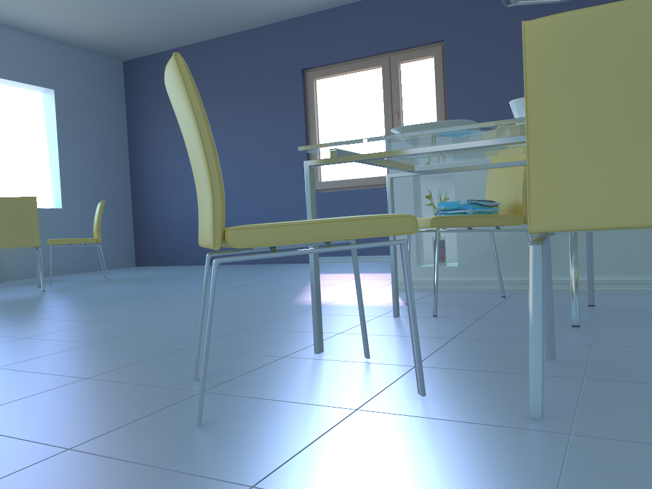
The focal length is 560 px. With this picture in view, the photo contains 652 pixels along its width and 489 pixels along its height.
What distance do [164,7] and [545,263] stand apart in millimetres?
4968

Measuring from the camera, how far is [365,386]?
1.27 m

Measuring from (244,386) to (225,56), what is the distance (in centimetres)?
546

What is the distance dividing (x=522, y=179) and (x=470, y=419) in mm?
1409

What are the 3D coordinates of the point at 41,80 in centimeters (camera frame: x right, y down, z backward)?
(-297, -171, -589)

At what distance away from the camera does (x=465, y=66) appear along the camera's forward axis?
495cm

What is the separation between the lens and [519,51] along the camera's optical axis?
4740 mm

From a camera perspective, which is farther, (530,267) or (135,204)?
(135,204)

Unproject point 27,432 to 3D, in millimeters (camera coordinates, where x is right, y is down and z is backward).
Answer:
(-573, 359, -1082)

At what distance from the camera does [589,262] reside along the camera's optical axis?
7.10ft

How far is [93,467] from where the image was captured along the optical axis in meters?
0.90

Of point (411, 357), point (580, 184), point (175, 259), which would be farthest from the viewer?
point (175, 259)

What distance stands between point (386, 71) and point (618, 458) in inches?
194

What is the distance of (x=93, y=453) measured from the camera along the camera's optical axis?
3.13 ft

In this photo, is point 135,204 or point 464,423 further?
point 135,204

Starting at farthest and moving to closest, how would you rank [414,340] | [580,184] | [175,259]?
[175,259]
[414,340]
[580,184]

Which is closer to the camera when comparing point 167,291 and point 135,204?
point 167,291

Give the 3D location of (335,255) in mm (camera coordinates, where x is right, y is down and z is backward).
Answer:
(99, 111, -5646)

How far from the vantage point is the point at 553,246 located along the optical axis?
2.64 metres

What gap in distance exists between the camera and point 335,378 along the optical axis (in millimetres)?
1349

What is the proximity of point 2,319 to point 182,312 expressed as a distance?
0.90 m

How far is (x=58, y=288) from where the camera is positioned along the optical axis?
4311 mm

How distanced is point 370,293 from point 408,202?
52cm
